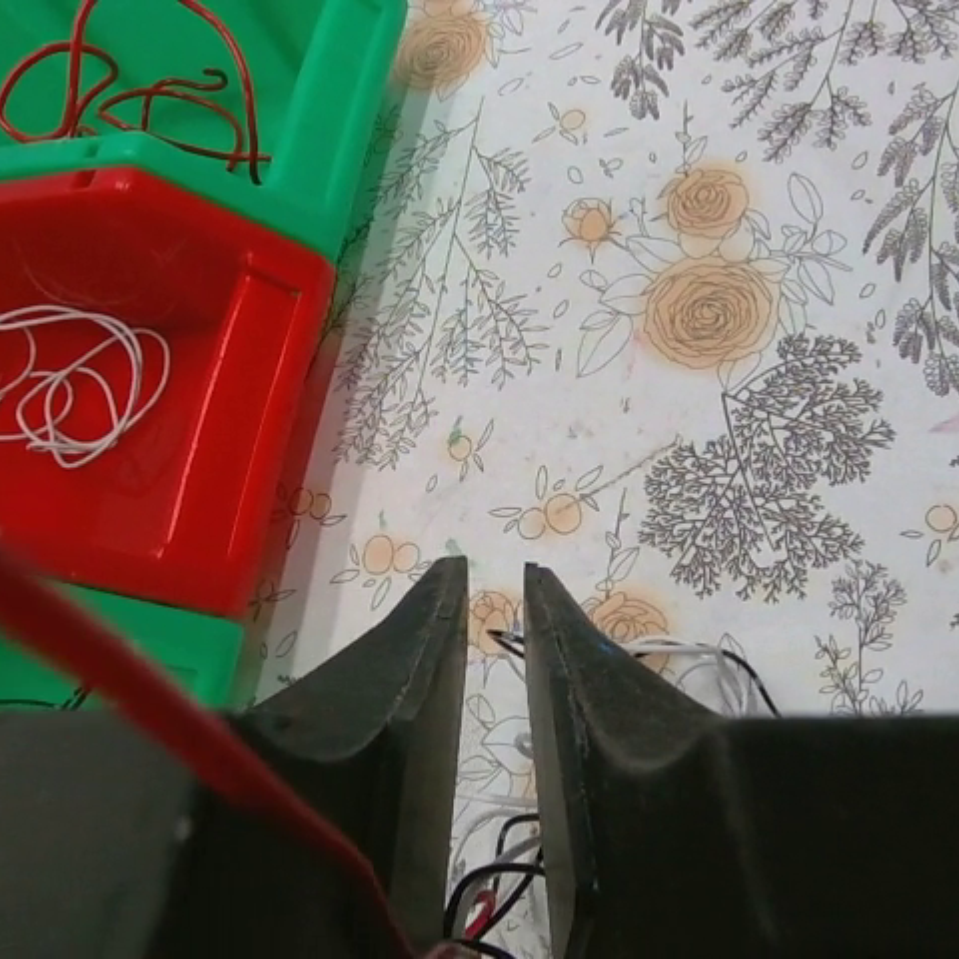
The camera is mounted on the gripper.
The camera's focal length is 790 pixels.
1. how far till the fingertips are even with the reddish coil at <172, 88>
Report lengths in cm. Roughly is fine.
Roughly 27 centimetres ahead of the tips.
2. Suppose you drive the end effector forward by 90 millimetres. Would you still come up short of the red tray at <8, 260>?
Yep.
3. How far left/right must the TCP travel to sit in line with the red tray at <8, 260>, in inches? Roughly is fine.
7 inches to the left, approximately.
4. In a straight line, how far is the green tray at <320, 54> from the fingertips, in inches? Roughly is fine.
About 9 inches from the green tray at <320, 54>.
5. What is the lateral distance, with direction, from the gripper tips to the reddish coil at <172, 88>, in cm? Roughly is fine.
That's 15 centimetres to the left.
